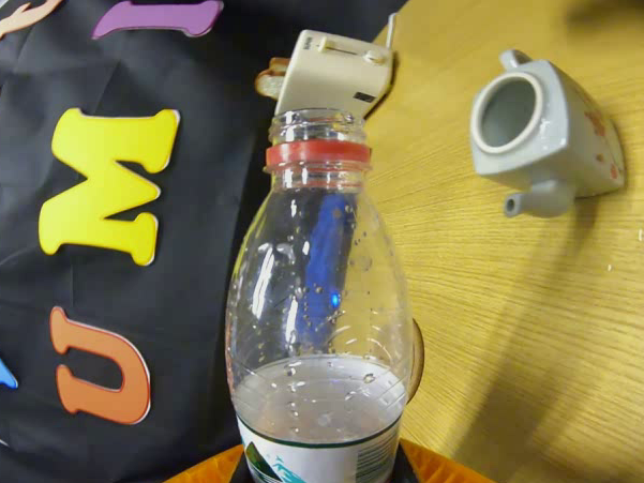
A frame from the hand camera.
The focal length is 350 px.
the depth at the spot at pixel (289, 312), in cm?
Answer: The spot at pixel (289, 312) sits about 8.5cm away.
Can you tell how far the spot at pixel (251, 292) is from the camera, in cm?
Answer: Approximately 9.0cm.
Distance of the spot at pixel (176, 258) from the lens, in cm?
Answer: Around 57.6cm.
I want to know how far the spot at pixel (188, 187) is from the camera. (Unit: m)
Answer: 0.579m, roughly.
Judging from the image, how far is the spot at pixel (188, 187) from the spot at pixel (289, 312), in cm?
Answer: I get 56.2cm.
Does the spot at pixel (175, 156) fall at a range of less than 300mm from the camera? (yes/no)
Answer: no
